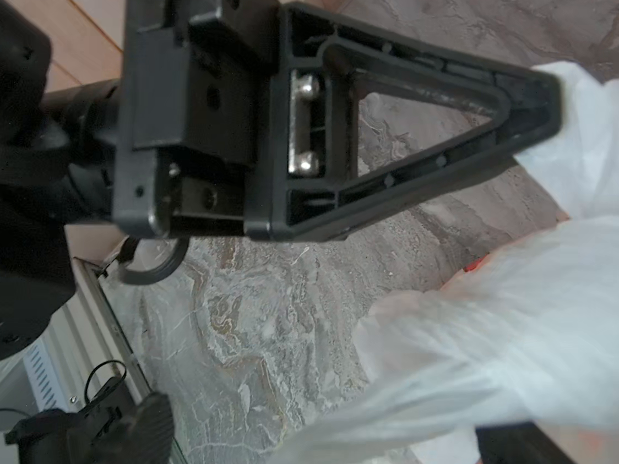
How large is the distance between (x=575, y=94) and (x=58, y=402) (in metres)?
0.629

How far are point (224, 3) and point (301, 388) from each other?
375 millimetres

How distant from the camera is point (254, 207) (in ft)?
0.353

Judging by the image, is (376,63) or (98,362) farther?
(98,362)

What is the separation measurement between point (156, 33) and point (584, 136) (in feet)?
0.367

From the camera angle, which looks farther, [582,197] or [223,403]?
[223,403]

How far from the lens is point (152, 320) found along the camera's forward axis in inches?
20.08

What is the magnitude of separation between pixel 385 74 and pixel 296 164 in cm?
3.8

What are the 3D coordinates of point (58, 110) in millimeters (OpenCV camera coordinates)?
(-96, -44, 144)

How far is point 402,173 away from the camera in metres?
0.104

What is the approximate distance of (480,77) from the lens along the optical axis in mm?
99

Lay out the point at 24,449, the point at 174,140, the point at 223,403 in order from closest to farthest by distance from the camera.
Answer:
1. the point at 174,140
2. the point at 24,449
3. the point at 223,403

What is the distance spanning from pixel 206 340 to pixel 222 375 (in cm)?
4.6

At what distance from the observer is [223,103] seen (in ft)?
0.320

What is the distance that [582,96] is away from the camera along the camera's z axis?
9.0 centimetres

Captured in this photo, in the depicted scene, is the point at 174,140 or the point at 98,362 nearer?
the point at 174,140

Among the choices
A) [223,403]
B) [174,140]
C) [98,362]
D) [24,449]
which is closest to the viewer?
[174,140]

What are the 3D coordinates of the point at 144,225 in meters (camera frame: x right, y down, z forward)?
(-0.040, -0.002, 0.092)

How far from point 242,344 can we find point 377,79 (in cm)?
38.6

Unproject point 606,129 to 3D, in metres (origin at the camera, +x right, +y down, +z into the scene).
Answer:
(0.074, -0.024, 0.086)

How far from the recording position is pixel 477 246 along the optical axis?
381mm

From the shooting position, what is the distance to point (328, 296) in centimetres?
42.6

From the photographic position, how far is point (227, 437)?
41.6cm
